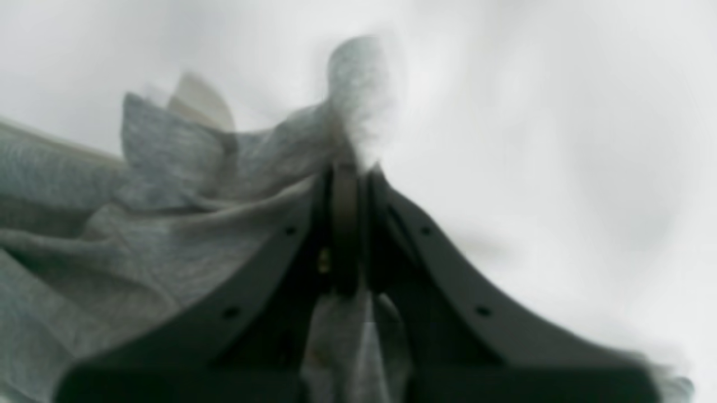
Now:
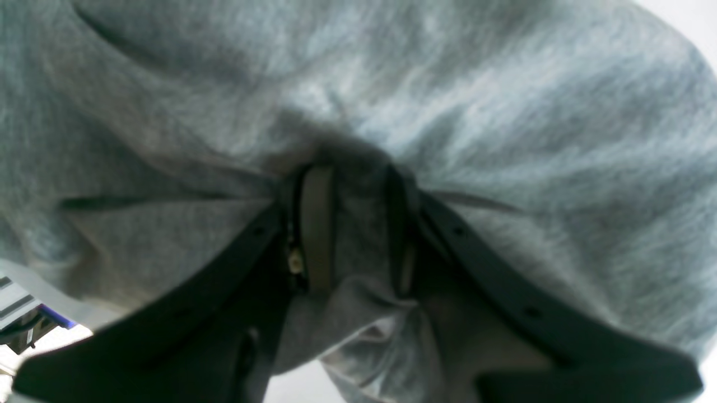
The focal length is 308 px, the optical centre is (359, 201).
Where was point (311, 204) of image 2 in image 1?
moved
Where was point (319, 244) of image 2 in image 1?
moved
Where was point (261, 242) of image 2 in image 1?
on the gripper
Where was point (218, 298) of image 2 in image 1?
on the gripper
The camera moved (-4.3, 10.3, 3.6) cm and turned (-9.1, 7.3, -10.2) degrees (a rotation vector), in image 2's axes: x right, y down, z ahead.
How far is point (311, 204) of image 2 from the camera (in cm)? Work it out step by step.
Same point in image 1: it moved, so can't triangulate
Depth ≈ 9.2 cm
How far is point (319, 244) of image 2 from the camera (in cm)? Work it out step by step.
Same point in image 1: it moved, so can't triangulate
Depth ≈ 9.3 cm
